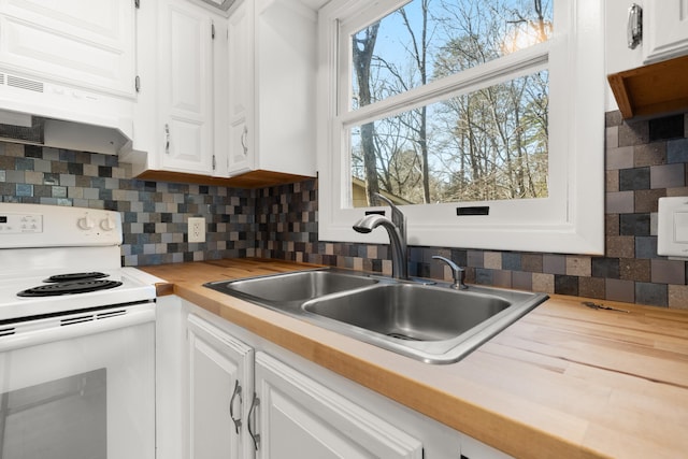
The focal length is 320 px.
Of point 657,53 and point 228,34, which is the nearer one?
point 657,53

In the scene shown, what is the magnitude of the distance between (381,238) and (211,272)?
0.77 metres

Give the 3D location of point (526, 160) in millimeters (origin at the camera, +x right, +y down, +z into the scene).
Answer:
(616, -233, 1086)

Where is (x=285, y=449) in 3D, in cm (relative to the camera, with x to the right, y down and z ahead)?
(-12, 47, 69)

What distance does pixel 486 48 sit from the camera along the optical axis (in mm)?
1171

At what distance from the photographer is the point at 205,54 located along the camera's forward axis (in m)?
1.59

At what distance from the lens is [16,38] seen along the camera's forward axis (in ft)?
3.75

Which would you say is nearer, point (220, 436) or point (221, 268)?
point (220, 436)

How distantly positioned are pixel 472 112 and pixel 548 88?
272 mm

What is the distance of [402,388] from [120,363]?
1.01m

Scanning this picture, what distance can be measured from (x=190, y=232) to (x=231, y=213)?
0.94ft

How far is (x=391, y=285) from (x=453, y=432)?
69 cm

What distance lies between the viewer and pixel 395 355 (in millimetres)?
521

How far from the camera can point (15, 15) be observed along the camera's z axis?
3.74ft

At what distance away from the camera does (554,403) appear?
37 cm

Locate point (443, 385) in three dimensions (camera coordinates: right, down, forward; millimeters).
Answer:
(130, 204, 420)

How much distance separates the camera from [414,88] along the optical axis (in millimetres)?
1328

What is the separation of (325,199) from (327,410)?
1.17 m

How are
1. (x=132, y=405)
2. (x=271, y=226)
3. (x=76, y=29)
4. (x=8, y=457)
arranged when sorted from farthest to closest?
1. (x=271, y=226)
2. (x=76, y=29)
3. (x=132, y=405)
4. (x=8, y=457)

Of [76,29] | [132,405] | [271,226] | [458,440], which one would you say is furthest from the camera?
[271,226]

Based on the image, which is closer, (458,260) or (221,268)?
(458,260)

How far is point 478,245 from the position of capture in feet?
3.58

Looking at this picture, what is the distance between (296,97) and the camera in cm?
160
